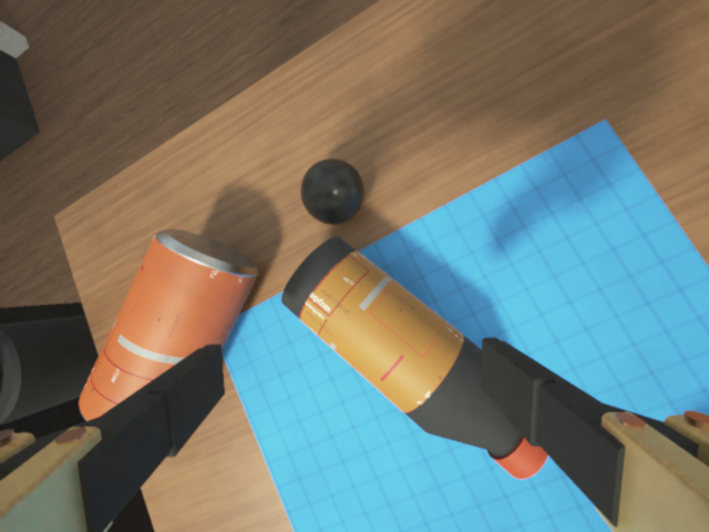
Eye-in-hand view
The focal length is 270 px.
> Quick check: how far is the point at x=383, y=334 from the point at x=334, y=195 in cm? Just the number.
8.5
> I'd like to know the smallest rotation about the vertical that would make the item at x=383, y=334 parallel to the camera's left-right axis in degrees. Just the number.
39
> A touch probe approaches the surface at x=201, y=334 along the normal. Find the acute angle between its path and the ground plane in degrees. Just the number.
27
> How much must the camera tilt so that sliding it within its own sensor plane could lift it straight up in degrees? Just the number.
78
